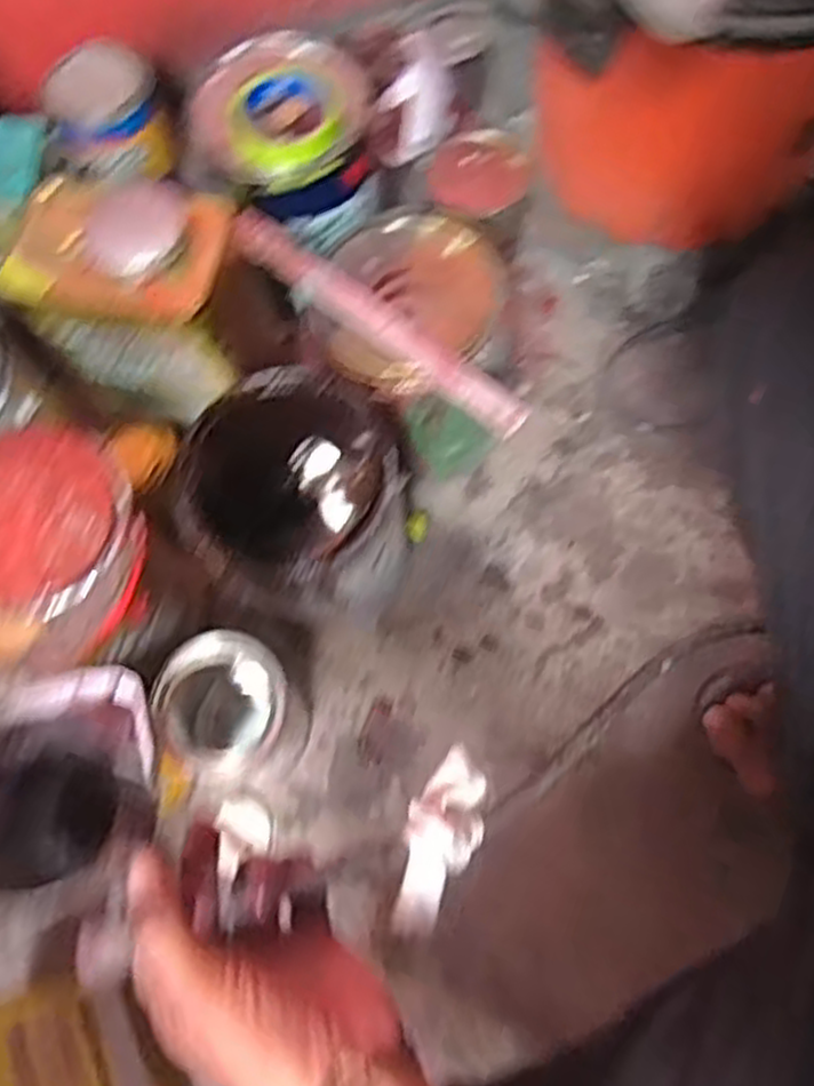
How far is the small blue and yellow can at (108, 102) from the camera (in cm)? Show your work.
Endpoints: (108, 41), (108, 178)
Actual span ≈ 14.3 cm
Apparent span = 178 − 41 = 137 px
Focal length ≈ 870 px
Distance = focal length × actual span / apparent span = 870 × 14.3 / 137 = 90.8 cm
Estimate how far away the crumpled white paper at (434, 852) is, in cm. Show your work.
Endpoints: (456, 746), (429, 933)
Actual span ≈ 10.6 cm
Apparent span = √((456 − 429)² + (933 − 746)²) = 189 px
Distance = focal length × actual span / apparent span = 870 × 10.6 / 189 = 48.8 cm
